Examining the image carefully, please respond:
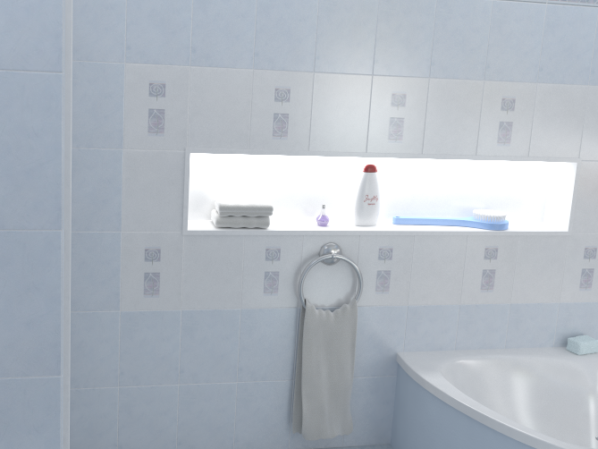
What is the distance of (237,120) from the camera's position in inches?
125

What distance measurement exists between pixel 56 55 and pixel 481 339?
265 centimetres

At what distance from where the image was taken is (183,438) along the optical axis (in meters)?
3.41

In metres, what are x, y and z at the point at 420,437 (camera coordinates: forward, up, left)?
(3.39, -0.90, -0.51)

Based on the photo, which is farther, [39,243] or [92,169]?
[92,169]

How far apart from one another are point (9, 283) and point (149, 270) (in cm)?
155

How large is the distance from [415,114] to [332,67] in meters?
0.42

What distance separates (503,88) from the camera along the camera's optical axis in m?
3.47

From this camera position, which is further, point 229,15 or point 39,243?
point 229,15

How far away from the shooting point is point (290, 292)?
11.2ft

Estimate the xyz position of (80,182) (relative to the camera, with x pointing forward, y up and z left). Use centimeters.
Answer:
(306, 17, 86)

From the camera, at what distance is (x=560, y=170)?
148 inches

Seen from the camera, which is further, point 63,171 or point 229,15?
point 229,15

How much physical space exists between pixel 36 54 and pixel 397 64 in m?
1.99

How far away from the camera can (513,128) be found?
3522 mm

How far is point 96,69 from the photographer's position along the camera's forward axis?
9.79 ft

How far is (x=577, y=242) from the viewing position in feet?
12.3

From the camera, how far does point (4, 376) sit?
1.71 metres

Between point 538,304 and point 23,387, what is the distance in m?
2.66

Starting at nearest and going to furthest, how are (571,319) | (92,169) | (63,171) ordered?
(63,171) → (92,169) → (571,319)

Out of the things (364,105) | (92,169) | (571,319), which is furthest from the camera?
(571,319)

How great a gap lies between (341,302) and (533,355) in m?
0.95

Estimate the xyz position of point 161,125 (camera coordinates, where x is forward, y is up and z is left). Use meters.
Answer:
(3.10, 0.39, 0.54)
